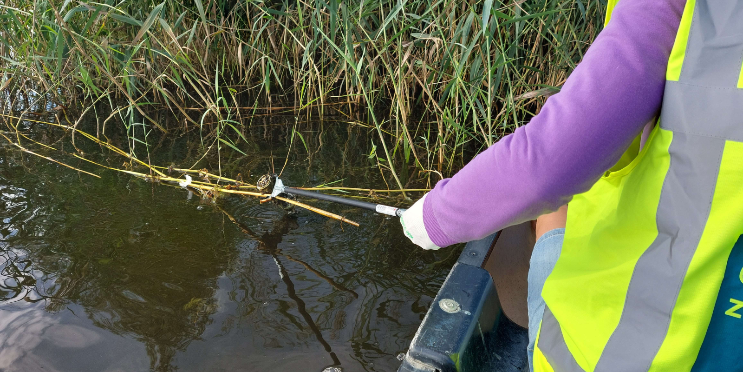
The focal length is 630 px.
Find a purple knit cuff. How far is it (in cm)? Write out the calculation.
Location: (434, 225)
Edge pixels: (423, 201), (444, 246)
Apparent size = √((444 - 423)² + (246 - 201)²) = 50 px
Physical size ≈ 10.7 cm
Distance from the camera = focal length · physical size / apparent size = 630 · 10.7 / 50 = 134.8 cm
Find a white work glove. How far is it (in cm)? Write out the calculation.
Location: (417, 225)
Edge pixels: (411, 207), (423, 249)
Apparent size = √((423 - 411)² + (249 - 207)²) = 44 px
Physical size ≈ 9.8 cm
Distance from the camera = focal length · physical size / apparent size = 630 · 9.8 / 44 = 140.3 cm
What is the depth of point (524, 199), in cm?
118.8
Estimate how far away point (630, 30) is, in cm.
111.1
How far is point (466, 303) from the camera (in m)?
1.75
